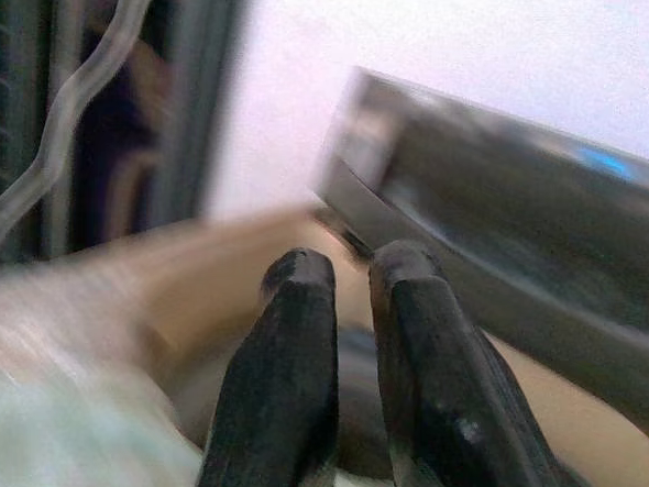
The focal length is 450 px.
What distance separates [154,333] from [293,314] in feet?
0.94

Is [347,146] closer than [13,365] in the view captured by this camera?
No

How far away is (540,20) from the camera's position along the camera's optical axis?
439mm

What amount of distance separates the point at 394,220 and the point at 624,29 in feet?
0.89

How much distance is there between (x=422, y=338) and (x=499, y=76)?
1.571 feet

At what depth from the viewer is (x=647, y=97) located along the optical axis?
397 mm

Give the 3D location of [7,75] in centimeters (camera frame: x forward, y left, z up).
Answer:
(91.9, 66.5, 35.3)

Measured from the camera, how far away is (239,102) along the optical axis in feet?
2.33

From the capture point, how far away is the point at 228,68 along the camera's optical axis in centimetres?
70.3

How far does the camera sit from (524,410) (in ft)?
0.20

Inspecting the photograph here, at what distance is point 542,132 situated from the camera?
0.35m

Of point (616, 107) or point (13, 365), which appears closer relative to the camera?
point (13, 365)

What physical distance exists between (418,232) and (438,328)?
1.119ft

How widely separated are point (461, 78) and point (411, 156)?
16.1 cm

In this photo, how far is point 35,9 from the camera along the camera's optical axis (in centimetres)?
85.1

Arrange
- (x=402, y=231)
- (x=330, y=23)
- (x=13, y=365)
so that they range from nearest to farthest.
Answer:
(x=13, y=365) → (x=402, y=231) → (x=330, y=23)

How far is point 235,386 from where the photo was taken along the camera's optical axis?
6.2cm

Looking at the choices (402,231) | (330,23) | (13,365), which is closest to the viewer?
(13,365)

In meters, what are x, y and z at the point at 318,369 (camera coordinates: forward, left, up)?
(0.061, 0.001, -0.017)

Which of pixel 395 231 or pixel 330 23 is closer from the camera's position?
pixel 395 231

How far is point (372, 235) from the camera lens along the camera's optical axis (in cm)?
42.3

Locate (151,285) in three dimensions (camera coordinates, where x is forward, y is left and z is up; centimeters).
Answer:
(33.2, 12.9, -3.1)
